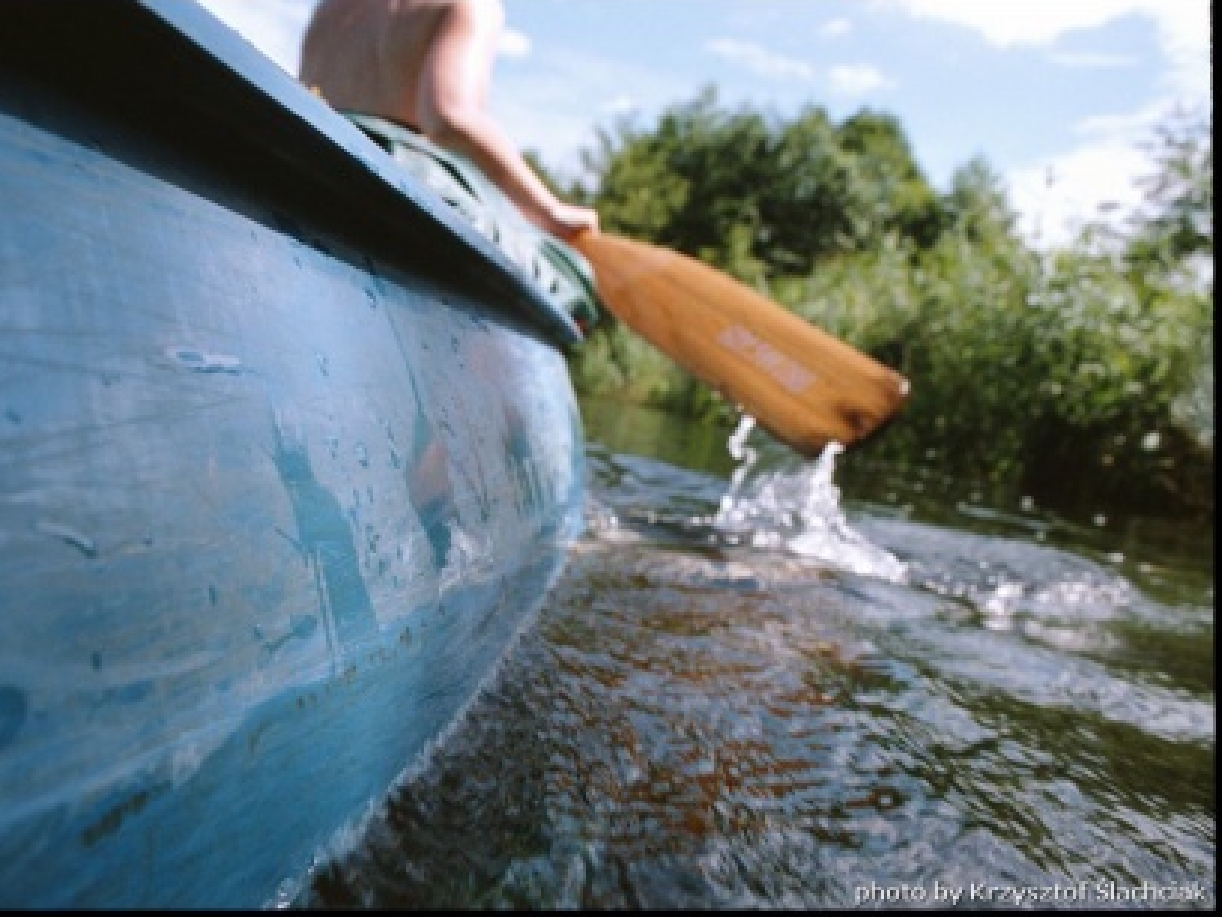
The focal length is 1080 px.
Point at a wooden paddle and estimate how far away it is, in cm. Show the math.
Position in the image: (745, 344)
Edge pixels: (575, 243), (882, 425)
Span in pixels = sqrt((882 - 575)^2 + (425 - 243)^2) = 357 px
Real span ≈ 48.0 cm
Depth = focal length * real span / span in pixels = 1080 * 48.0 / 357 = 145.2 cm
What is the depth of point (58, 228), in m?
0.488
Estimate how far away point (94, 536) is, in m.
0.478
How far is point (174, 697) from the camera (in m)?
0.499
